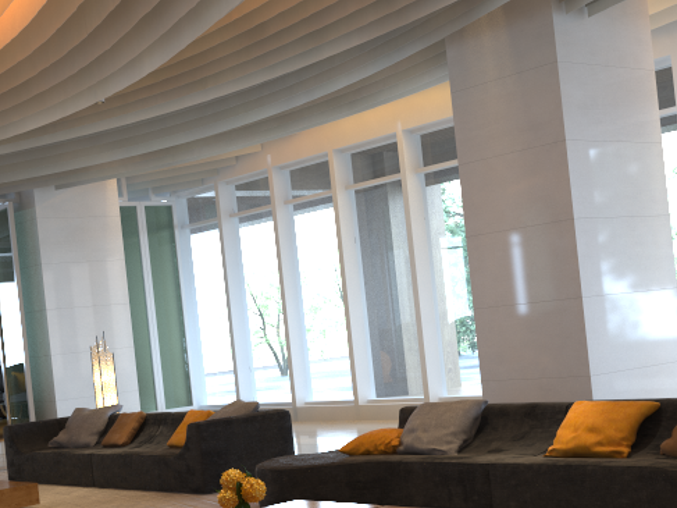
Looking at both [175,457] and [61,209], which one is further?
[61,209]

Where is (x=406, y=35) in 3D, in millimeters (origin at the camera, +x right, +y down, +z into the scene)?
(593, -1874, 10704)

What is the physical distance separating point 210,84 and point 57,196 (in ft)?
20.7

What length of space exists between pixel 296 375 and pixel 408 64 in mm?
6121

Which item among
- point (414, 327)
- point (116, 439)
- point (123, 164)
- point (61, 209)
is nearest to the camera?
point (116, 439)

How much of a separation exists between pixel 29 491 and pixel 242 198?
8607 mm

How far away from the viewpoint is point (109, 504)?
986 centimetres

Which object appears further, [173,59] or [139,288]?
[139,288]

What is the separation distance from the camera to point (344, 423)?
1556 centimetres

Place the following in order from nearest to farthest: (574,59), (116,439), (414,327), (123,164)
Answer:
(574,59)
(116,439)
(414,327)
(123,164)

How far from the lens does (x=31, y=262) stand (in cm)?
1748

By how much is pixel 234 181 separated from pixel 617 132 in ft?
29.1

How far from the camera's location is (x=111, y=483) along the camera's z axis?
35.8 ft

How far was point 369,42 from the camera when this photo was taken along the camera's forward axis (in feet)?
36.7

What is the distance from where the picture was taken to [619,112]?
33.2 feet

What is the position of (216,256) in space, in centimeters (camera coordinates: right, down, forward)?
(-182, 5, 1874)

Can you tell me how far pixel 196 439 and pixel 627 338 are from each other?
11.7ft

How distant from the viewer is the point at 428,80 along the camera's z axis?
39.5 ft

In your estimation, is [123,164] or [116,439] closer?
[116,439]

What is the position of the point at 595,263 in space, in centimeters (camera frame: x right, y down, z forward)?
(206, 8, 975)

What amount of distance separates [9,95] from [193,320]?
7.45 meters

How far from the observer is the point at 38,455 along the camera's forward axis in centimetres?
1207

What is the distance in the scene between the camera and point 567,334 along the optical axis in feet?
31.9
